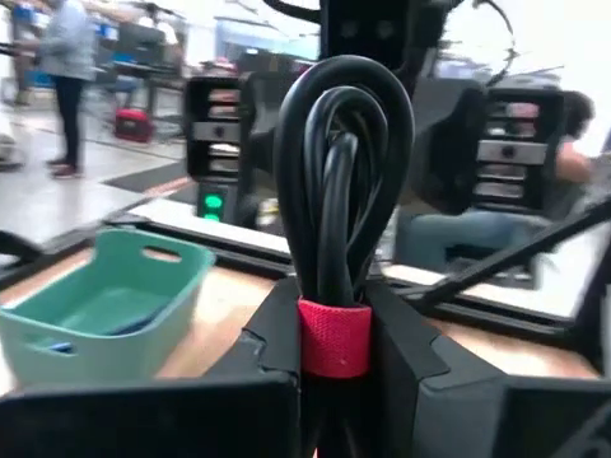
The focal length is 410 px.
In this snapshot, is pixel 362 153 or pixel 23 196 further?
pixel 23 196

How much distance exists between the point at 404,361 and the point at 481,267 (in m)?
0.54

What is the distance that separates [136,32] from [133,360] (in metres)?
5.13

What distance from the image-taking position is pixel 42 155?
3.77 m

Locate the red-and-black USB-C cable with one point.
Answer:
(335, 293)

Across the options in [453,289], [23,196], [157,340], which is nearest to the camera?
[157,340]

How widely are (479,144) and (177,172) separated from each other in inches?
166.88

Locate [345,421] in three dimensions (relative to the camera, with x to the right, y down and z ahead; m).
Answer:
(0.008, 0.038, 0.081)

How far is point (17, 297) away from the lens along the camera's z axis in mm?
455

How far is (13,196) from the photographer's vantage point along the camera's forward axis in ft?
9.51

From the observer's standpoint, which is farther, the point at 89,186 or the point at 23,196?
the point at 89,186

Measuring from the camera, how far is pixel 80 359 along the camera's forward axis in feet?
1.02

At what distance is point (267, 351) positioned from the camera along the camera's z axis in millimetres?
69

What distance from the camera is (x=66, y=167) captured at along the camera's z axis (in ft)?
11.59

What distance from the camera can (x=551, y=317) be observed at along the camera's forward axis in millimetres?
600

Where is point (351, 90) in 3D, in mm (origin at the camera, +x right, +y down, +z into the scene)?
(10, -30, 90)

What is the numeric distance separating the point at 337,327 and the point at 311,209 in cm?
2.6

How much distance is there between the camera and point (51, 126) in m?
4.39
